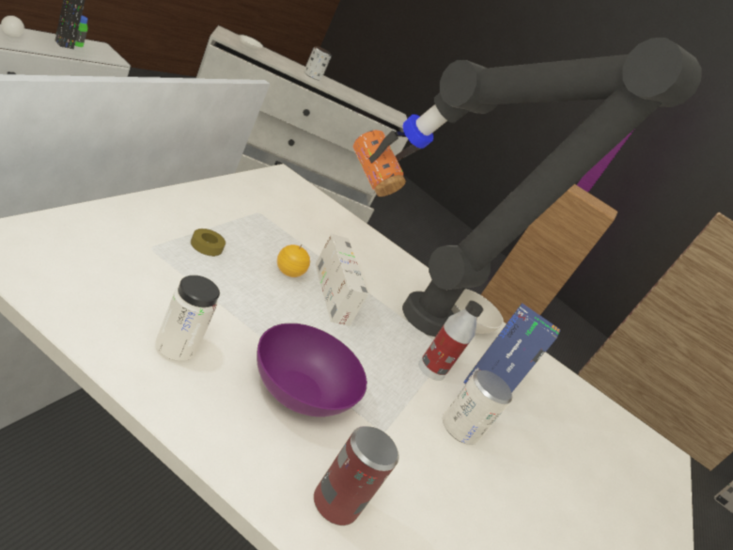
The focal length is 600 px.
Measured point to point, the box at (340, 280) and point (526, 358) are 14.5 inches apart.
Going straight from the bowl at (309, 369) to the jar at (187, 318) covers 9.3 inches.
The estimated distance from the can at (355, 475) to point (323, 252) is 23.4 inches.
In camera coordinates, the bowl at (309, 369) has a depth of 38.2 inches.
